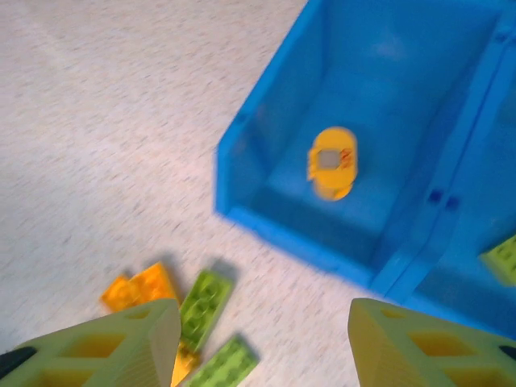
If someone behind the camera can't find the lime green lego at <501, 260>, should I say check to the right or left of the green brick at <203, 305>?

right

Pushing the green brick at <203, 305> in a straight line until it touches the lime green lego at <501, 260>: which way does the green brick at <203, 305> travel in the camera's view, right or left?

right

